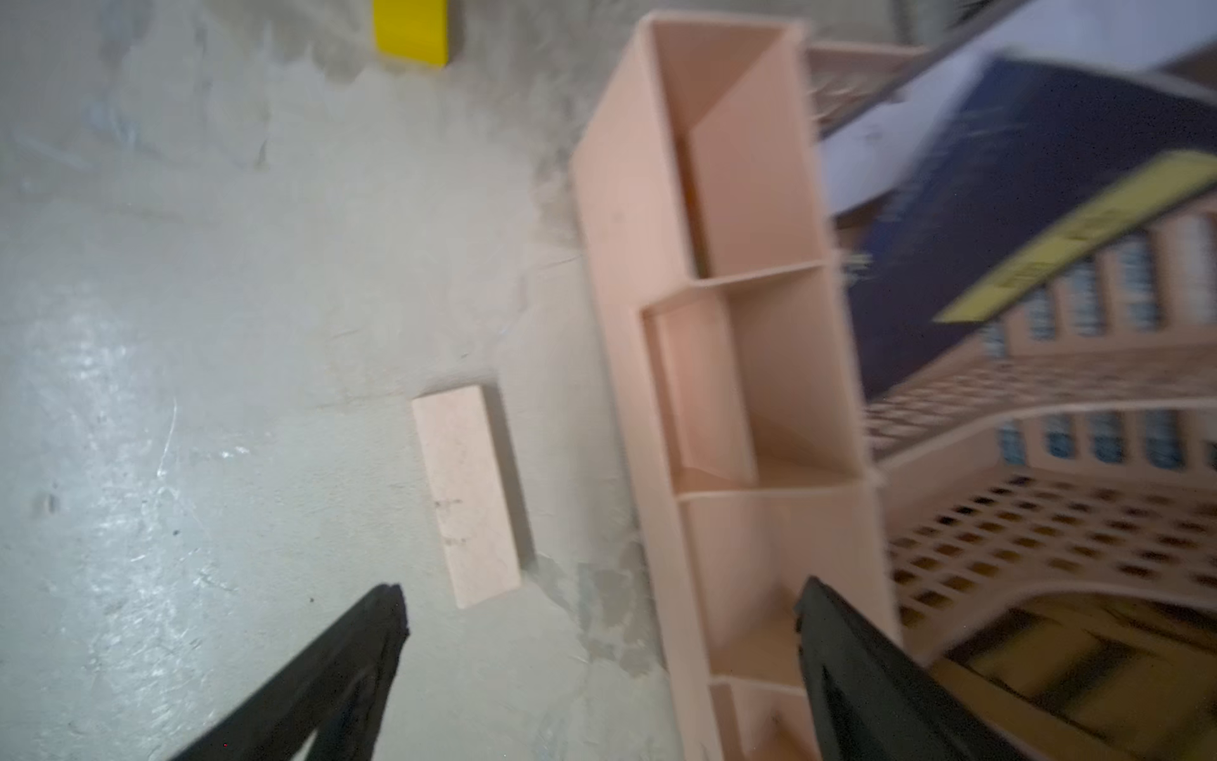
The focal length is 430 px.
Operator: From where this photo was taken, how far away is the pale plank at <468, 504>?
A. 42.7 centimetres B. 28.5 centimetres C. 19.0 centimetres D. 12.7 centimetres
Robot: C.
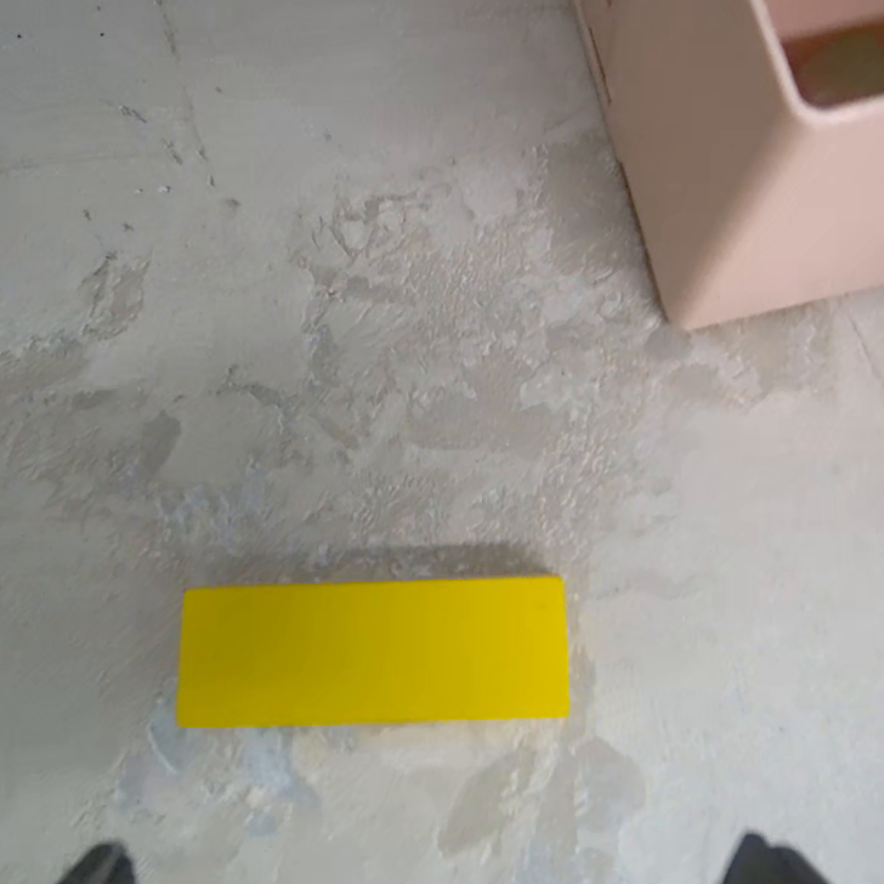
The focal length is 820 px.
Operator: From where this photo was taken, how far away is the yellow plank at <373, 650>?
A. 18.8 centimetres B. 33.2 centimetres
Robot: A.
